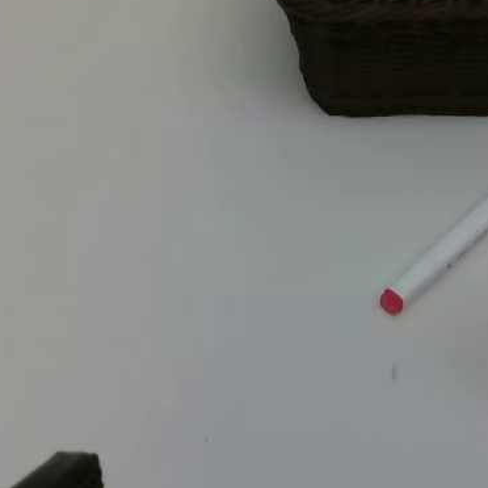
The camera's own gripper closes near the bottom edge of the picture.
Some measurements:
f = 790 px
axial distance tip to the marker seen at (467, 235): 329mm
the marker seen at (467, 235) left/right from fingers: 74mm to the right
